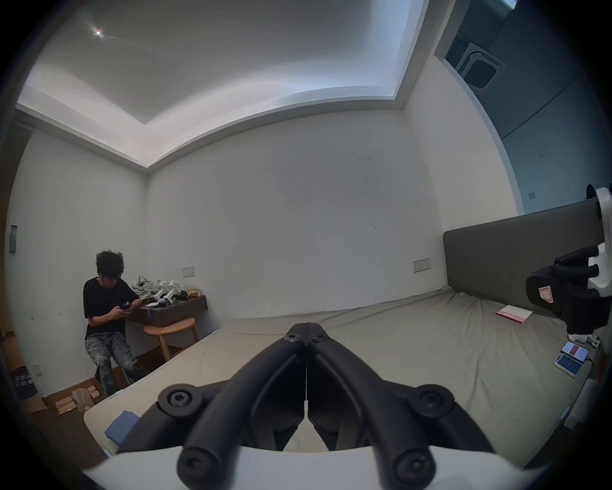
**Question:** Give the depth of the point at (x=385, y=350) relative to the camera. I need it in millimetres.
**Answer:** The point at (x=385, y=350) sits about 701 millimetres away.

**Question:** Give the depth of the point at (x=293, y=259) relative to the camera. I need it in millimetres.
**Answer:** The point at (x=293, y=259) sits about 1477 millimetres away.

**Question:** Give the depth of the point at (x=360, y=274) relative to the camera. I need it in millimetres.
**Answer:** The point at (x=360, y=274) sits about 1414 millimetres away.

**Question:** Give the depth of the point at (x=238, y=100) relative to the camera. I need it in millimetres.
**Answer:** The point at (x=238, y=100) sits about 1492 millimetres away.

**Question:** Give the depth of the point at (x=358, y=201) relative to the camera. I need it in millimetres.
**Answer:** The point at (x=358, y=201) sits about 1443 millimetres away.

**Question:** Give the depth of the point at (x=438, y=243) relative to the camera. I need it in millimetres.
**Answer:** The point at (x=438, y=243) sits about 1341 millimetres away.

